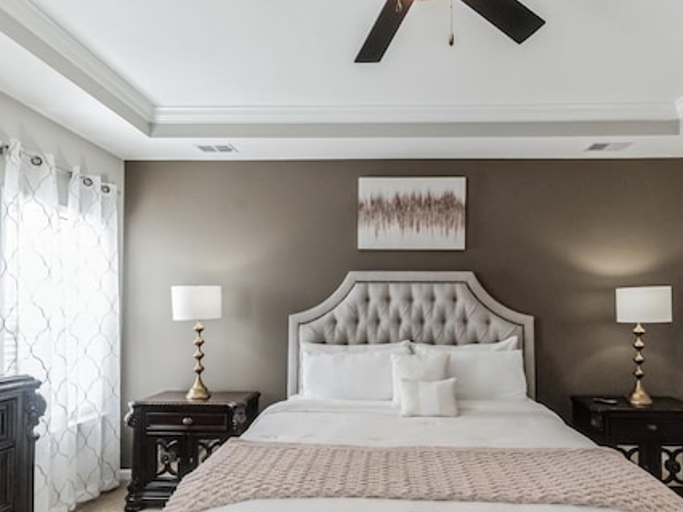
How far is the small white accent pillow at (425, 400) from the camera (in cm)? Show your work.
Edges: (399, 399), (456, 398)
Physical size ≈ 34.6 cm
Size in the image = √((456 - 399)² + (399 - 398)²) = 57 px
Focal length ≈ 490 px
Distance from the camera = focal length · physical size / size in the image = 490 · 34.6 / 57 = 297.4 cm
